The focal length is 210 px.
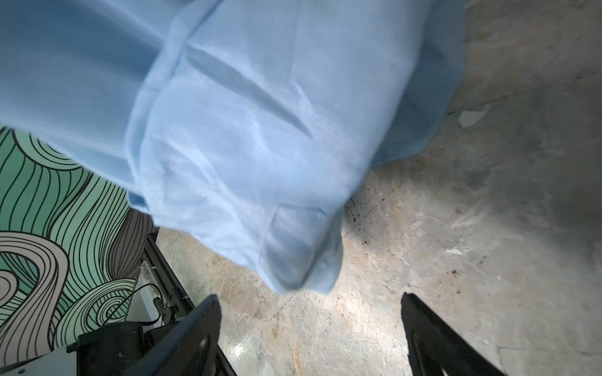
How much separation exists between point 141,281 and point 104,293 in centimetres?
8.9

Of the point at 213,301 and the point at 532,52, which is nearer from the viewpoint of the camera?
the point at 213,301

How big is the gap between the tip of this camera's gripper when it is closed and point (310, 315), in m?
0.187

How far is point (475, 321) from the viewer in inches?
6.62

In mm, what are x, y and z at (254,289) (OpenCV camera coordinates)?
(-82, 146, 317)

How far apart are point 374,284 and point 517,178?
0.149 m

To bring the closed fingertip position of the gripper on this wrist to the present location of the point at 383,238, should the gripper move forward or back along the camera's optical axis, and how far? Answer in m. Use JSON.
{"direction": "forward", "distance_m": 0.123}

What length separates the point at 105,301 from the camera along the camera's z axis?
21.74 inches

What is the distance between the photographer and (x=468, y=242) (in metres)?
0.178

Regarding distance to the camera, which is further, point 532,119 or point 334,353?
point 334,353

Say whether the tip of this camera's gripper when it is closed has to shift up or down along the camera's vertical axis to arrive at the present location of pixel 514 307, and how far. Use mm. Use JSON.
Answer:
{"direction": "down", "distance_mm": 35}

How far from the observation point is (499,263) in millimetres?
165

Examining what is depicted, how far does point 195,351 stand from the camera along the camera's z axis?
7.6 cm

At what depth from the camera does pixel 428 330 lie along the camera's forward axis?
7.3 centimetres

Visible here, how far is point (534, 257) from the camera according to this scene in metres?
0.155

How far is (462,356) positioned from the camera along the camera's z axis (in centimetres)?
6.2

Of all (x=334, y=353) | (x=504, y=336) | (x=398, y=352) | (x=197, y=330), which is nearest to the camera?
(x=197, y=330)

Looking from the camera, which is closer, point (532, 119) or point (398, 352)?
point (532, 119)

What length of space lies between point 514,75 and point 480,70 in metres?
0.025

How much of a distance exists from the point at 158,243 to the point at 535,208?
68.2 centimetres

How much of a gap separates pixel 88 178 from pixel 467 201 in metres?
0.681

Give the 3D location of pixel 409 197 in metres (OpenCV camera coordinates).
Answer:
(0.099, 0.011, 0.209)

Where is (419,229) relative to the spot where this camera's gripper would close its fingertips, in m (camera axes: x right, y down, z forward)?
(0.105, -0.011, 0.106)

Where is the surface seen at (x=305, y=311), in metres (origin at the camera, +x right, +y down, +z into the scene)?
(-0.005, 0.146, 0.260)

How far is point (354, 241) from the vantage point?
0.235 m

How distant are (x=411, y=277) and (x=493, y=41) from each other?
212 millimetres

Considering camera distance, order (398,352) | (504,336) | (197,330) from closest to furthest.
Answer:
(197,330) → (504,336) → (398,352)
